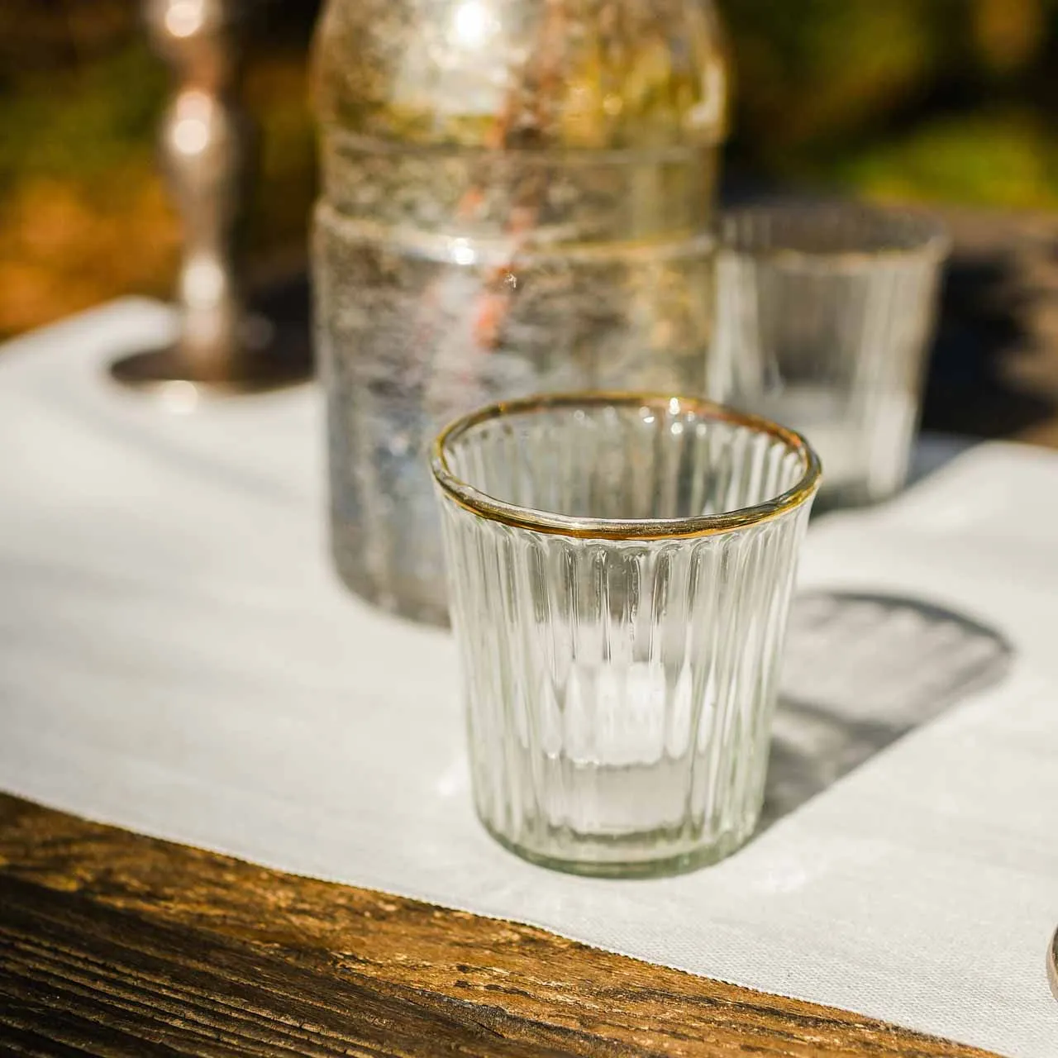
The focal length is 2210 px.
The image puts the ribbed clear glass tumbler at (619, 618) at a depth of 458 mm.
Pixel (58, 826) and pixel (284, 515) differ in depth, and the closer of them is pixel (58, 826).
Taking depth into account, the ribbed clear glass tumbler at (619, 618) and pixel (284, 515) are 233 mm apart.
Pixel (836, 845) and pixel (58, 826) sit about 171 mm from each other.
